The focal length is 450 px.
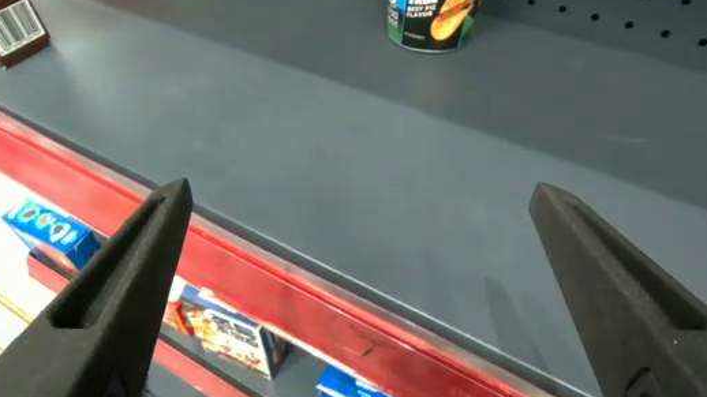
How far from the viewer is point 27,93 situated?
11.62 inches

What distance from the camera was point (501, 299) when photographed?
0.713 ft

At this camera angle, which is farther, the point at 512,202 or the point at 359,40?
the point at 359,40

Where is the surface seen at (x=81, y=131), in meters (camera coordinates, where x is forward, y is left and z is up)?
(0.279, 0.177, 0.043)

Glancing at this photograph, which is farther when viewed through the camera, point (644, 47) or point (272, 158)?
point (644, 47)

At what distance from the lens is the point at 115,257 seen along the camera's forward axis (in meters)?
0.09

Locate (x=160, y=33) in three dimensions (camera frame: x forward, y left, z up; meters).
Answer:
(0.344, 0.153, 0.130)

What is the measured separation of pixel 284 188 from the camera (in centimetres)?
25.4

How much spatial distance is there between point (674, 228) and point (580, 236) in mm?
194

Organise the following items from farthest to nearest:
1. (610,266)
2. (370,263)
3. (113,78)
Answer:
1. (113,78)
2. (370,263)
3. (610,266)

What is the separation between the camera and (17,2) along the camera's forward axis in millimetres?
306

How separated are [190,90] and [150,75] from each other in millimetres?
36

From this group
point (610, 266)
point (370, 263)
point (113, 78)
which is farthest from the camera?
point (113, 78)

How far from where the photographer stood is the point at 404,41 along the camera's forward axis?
35.4cm

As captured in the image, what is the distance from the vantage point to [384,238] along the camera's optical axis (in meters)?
0.24

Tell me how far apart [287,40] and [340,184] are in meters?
0.15

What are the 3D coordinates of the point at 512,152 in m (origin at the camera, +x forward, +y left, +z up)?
(0.280, -0.098, 0.028)

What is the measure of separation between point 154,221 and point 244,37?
11.12 inches

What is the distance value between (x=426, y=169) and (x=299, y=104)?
97 mm

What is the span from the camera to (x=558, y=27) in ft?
1.30

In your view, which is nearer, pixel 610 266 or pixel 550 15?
pixel 610 266

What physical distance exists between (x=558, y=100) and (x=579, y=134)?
3.4 centimetres

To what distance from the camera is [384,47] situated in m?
0.34
